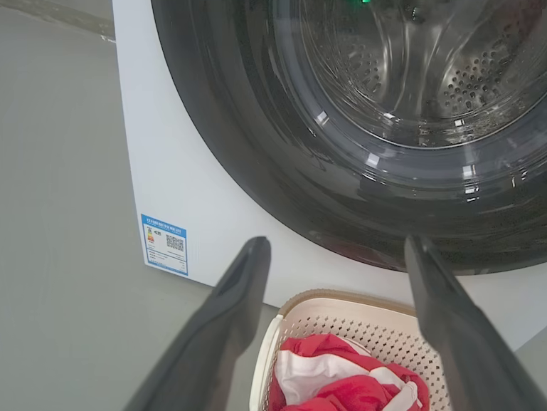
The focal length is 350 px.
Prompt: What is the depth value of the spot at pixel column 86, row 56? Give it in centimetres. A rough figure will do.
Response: Roughly 108 cm.

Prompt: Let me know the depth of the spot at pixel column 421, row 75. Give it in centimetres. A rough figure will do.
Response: Roughly 33 cm.

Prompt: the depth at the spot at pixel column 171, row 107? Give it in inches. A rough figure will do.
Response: Roughly 16 in.

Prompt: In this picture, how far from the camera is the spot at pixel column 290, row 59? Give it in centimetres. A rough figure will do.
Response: Roughly 34 cm.

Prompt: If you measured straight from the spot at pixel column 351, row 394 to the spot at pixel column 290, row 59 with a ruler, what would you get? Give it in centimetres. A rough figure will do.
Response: Roughly 39 cm.

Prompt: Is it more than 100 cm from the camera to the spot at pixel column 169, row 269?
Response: No.

